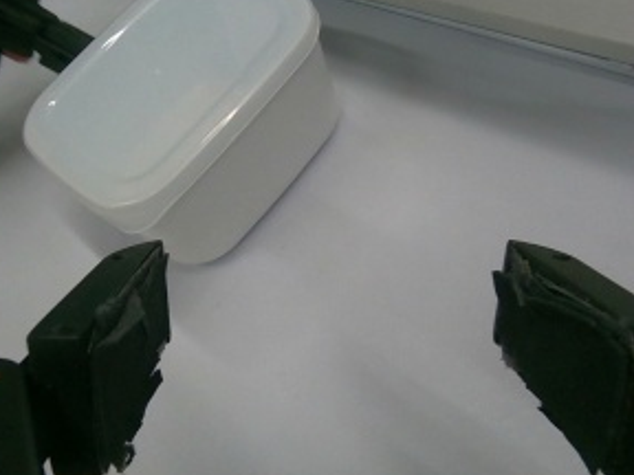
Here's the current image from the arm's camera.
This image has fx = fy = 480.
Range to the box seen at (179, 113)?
Estimated at 0.185 m.

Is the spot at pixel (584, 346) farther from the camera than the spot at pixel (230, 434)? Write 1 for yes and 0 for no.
0

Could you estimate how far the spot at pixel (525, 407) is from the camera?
The camera is 0.163 m from the spot at pixel (525, 407).

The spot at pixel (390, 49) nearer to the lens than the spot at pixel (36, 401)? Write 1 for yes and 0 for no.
0

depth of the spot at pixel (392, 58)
Its depth is about 0.257 m.

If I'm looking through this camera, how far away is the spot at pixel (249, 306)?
Close to 0.211 m.

